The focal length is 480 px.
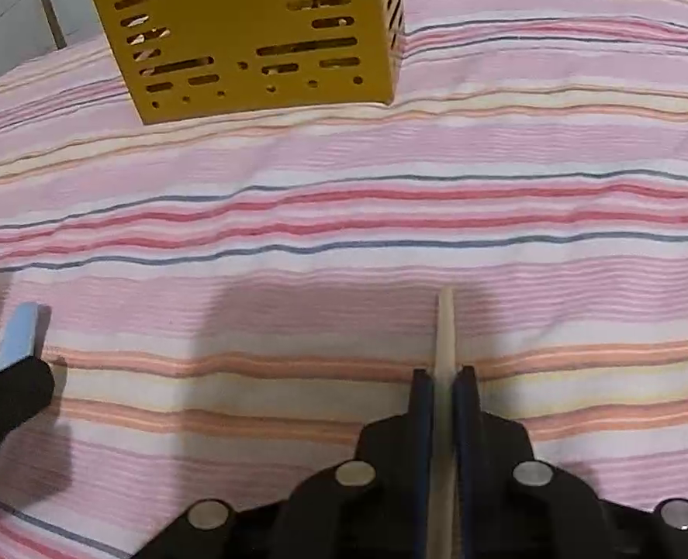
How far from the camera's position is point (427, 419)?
0.095m

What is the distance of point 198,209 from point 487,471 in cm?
15.4

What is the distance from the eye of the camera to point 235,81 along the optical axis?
0.225m

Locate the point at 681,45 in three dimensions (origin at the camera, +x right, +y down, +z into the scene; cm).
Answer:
(19.0, -13.8, 20.2)

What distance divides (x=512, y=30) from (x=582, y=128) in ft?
0.321

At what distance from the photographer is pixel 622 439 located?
0.341 feet

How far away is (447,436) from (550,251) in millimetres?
70

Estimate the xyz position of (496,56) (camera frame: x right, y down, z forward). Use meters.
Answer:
(0.075, -0.116, 0.219)

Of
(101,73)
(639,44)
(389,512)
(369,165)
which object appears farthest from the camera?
(101,73)

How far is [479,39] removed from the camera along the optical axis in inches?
9.18

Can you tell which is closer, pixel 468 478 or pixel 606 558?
pixel 606 558

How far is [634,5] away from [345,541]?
13.16 inches

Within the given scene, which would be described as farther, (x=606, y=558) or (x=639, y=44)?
(x=639, y=44)

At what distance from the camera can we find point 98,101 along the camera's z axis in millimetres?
287

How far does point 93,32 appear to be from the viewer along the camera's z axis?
1485mm

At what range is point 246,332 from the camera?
0.495 ft

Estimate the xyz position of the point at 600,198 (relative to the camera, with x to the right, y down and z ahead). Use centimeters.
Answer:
(9.0, -2.9, 15.0)

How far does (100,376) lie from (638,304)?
7.10 inches

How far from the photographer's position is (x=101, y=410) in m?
0.145

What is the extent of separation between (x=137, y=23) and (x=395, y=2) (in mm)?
133

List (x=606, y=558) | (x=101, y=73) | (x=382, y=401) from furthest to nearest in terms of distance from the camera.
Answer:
(x=101, y=73)
(x=382, y=401)
(x=606, y=558)

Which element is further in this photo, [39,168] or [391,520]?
[39,168]

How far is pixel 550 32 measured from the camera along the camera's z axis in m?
0.224
